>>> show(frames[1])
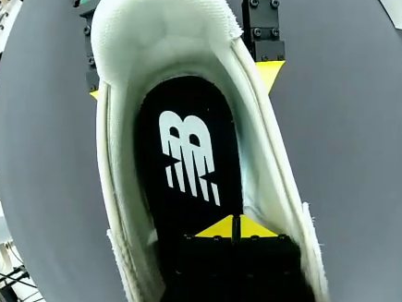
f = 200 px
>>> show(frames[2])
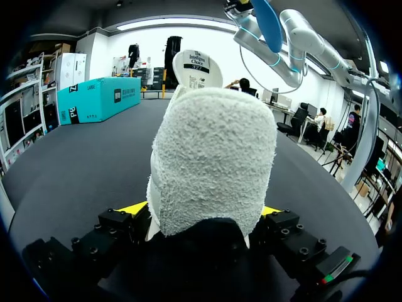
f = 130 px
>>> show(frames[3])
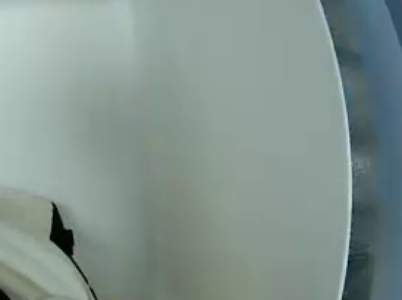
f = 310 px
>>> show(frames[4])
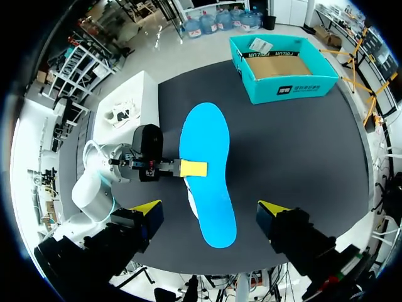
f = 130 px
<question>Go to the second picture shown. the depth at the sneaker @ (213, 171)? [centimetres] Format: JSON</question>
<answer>{"value_cm": 5.4}</answer>
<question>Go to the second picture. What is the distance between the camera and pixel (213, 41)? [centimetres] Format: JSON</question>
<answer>{"value_cm": 226.8}</answer>
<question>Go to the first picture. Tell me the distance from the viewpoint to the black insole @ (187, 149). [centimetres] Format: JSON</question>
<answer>{"value_cm": 11.0}</answer>
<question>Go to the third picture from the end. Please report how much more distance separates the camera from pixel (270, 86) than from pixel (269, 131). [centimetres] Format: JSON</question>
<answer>{"value_cm": 280.0}</answer>
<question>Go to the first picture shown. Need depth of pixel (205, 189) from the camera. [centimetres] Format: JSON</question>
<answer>{"value_cm": 11.1}</answer>
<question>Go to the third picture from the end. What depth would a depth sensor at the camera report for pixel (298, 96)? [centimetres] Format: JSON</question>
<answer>{"value_cm": 293.9}</answer>
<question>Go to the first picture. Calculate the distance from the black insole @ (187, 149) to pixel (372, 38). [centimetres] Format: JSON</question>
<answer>{"value_cm": 24.7}</answer>
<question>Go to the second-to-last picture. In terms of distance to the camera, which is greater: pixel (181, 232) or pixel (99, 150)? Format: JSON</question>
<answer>{"value": "pixel (99, 150)"}</answer>
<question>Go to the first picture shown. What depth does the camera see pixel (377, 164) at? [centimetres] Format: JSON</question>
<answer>{"value_cm": 13.6}</answer>
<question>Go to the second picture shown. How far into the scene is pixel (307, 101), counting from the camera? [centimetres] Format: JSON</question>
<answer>{"value_cm": 298.8}</answer>
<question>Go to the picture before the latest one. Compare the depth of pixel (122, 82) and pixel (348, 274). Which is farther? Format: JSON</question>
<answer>{"value": "pixel (348, 274)"}</answer>
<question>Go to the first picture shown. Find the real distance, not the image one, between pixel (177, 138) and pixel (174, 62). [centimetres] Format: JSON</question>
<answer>{"value_cm": 4.2}</answer>
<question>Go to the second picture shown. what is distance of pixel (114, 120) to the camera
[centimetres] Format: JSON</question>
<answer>{"value_cm": 37.8}</answer>
